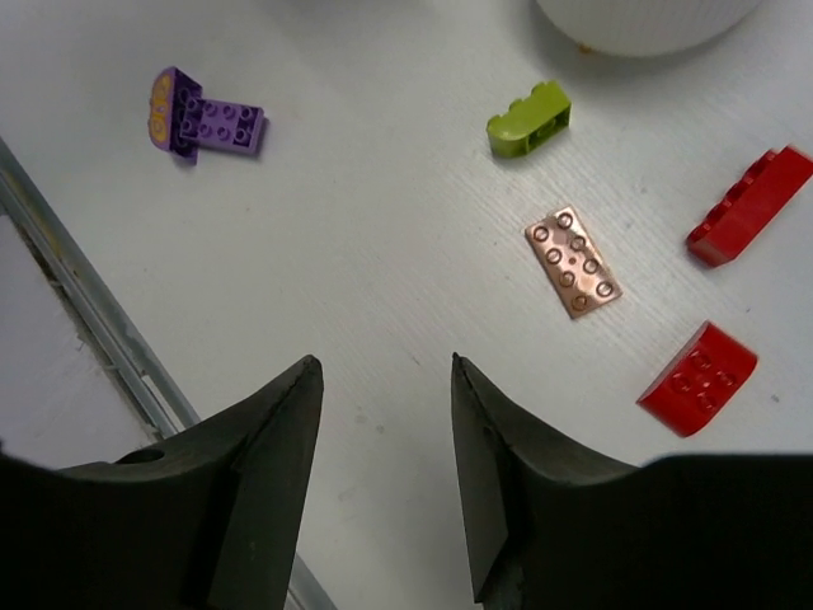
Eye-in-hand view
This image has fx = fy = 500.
Prompt: Which is farther away in this picture, the purple lego at x=187, y=121 or the yellow-green lego at x=537, y=117?
Response: the purple lego

Prompt: Let me know whether the orange plate exceeds 0.5 inches in width. Answer yes or no.
Response: yes

